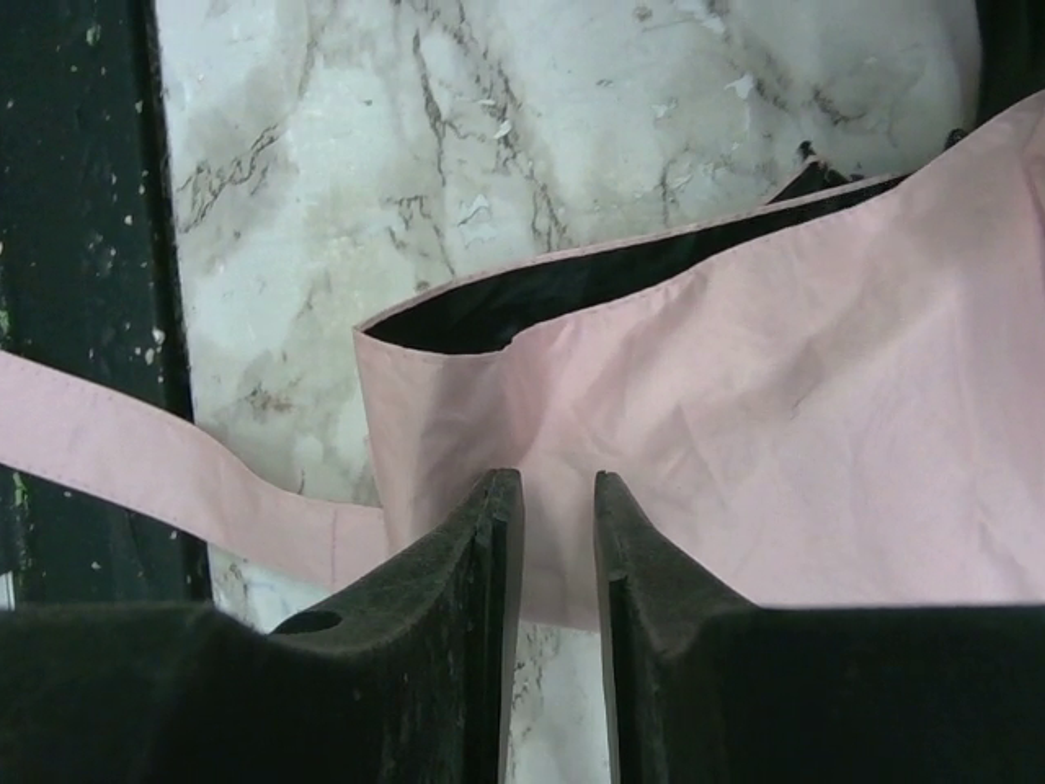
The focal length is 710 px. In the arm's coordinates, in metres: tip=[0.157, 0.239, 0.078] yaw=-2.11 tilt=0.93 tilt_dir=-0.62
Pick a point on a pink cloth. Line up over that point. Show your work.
Pink cloth: at (800, 425)
Where the gripper would land: (554, 483)
Gap right in the picture: about 0.056 m
Gap up in the picture: about 0.012 m
Picture right, in the arm's axes = (cos(yaw), sin(yaw)) = (cos(-2.11), sin(-2.11)) = (-0.513, -0.858)
Picture up, in the arm's axes = (-sin(yaw), cos(yaw)) = (0.858, -0.513)
Move = gap right * picture right + gap up * picture up = 0.056 * (-0.513, -0.858) + 0.012 * (0.858, -0.513) = (-0.018, -0.054) m
New position = tip + move = (0.157, 0.239) + (-0.018, -0.054) = (0.139, 0.185) m
Distance to move = sqrt((-0.018)^2 + (-0.054)^2) = 0.057 m
Lined up already (within 0.02 m)? 0.057 >= 0.02, so no
